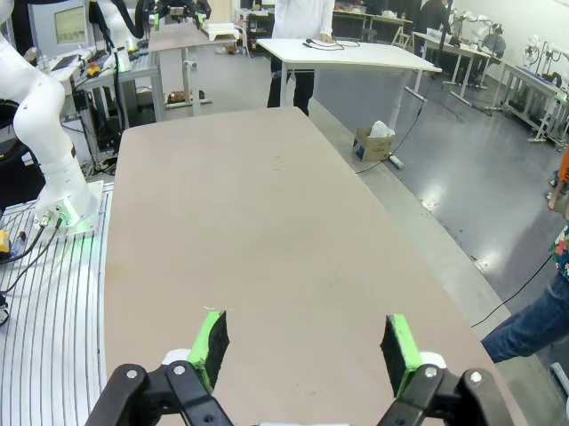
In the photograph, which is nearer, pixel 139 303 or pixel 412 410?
pixel 412 410

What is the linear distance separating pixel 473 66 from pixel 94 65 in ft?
17.10

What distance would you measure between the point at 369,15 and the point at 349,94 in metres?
3.10

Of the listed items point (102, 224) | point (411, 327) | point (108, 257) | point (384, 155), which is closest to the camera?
point (411, 327)

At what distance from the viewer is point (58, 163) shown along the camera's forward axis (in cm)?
68.4

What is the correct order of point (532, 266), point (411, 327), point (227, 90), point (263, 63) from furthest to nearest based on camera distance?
1. point (263, 63)
2. point (227, 90)
3. point (532, 266)
4. point (411, 327)

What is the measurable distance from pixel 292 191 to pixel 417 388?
664 mm

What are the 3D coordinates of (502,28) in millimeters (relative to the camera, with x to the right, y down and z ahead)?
(3442, -3070, 3520)

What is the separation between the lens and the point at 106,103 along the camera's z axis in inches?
87.92

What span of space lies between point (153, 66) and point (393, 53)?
1.75 meters

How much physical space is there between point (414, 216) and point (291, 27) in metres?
1.59

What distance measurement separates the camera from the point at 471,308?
1529 mm

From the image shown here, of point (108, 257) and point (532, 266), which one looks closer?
point (108, 257)

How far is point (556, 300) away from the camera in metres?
0.71

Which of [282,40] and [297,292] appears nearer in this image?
[297,292]

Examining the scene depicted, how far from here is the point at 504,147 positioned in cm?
301.8

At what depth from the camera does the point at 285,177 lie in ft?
2.52

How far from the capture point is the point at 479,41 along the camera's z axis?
12.440ft

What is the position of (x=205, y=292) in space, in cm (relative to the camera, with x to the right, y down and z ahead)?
(-13.4, 11.8, 52.1)

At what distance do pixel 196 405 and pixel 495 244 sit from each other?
7.757 ft

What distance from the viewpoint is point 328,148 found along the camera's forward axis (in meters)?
0.88

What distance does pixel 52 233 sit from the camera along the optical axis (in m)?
0.72

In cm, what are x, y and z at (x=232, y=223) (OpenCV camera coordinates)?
(-10.7, 0.1, 64.5)
